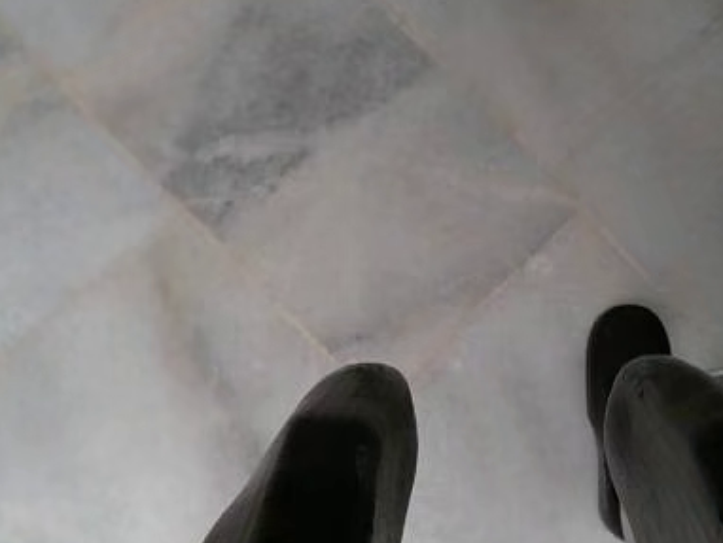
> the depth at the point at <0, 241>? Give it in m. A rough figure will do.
Approximately 0.77m
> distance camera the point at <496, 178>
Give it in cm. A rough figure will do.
Approximately 67cm
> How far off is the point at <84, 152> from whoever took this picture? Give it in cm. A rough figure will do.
Approximately 76cm
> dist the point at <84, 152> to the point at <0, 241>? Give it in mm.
Approximately 116mm
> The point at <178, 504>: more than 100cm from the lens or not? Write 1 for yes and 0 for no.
0
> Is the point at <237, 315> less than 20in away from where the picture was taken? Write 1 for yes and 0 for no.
0
